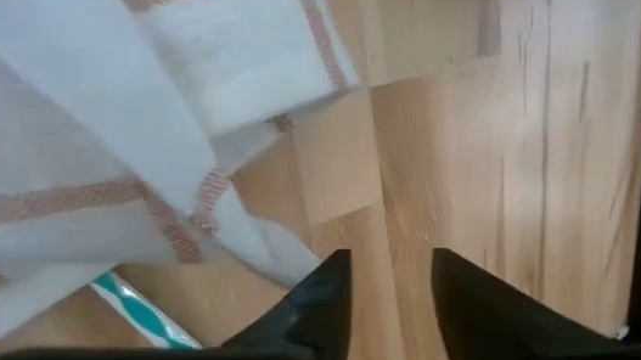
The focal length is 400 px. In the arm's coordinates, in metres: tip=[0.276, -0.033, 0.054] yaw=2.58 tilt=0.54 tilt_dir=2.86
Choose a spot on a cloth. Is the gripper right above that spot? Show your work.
Cloth: at (145, 45)
Spot straight below the gripper: (303, 221)
Offset right in the image ≈ -0.053 m
Offset up in the image ≈ 0.062 m
Image right, in the arm's axes = (cos(yaw), sin(yaw)) = (cos(2.58), sin(2.58)) = (-0.846, 0.533)
Image up, in the arm's axes = (-sin(yaw), cos(yaw)) = (-0.533, -0.846)
Move = offset right · image right + offset up · image up = -0.053 · (-0.846, 0.533) + 0.062 · (-0.533, -0.846) = (0.012, -0.081) m
Goal = tip + move = (0.276, -0.033) + (0.012, -0.081) = (0.288, -0.114) m
Length of the move = √(0.012² + (-0.081)²) = 0.082 m
Lined up (within 0.02 m)? 0.082 ≥ 0.02, so no
